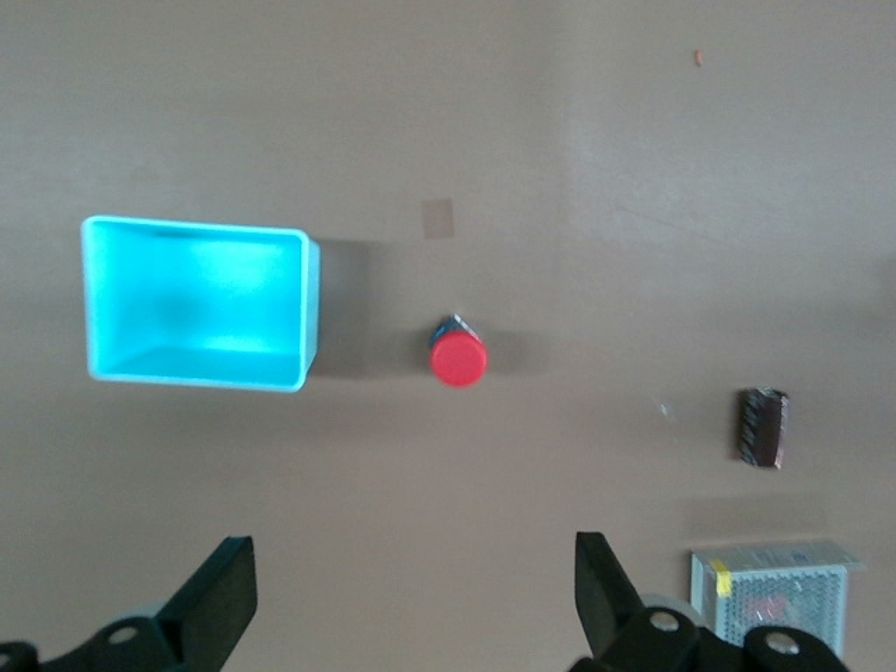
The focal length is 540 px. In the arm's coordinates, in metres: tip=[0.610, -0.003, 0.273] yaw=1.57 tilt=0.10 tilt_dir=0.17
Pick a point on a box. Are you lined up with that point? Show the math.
Box: at (196, 301)
Going straight down, the gripper lands at: (433, 355)
Error right in the picture ~ -0.186 m
Error up in the picture ~ 0.047 m
Picture right, in the arm's axes = (cos(yaw), sin(yaw)) = (cos(1.57), sin(1.57)) = (0.001, 1.000)
Picture up, in the arm's axes = (-sin(yaw), cos(yaw)) = (-1.000, 0.001)
Move = error right * picture right + error up * picture up = -0.186 * (0.001, 1.000) + 0.047 * (-1.000, 0.001) = (-0.047, -0.186) m
New position = tip + move = (0.610, -0.003) + (-0.047, -0.186) = (0.563, -0.189) m
Distance to move = sqrt((-0.047)**2 + (-0.186)**2) = 0.192 m
Lined up (within 0.02 m)? 0.192 >= 0.02, so no
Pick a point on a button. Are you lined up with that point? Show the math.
Button: at (459, 359)
Going straight down, the gripper lands at: (433, 355)
Error right in the picture ~ 0.019 m
Error up in the picture ~ 0.013 m
Picture right, in the arm's axes = (cos(yaw), sin(yaw)) = (cos(1.57), sin(1.57)) = (0.001, 1.000)
Picture up, in the arm's axes = (-sin(yaw), cos(yaw)) = (-1.000, 0.001)
Move = error right * picture right + error up * picture up = 0.019 * (0.001, 1.000) + 0.013 * (-1.000, 0.001) = (-0.013, 0.019) m
New position = tip + move = (0.610, -0.003) + (-0.013, 0.019) = (0.597, 0.016) m
Distance to move = sqrt((-0.013)**2 + 0.019**2) = 0.023 m
Lined up (within 0.02 m)? 0.023 >= 0.02, so no
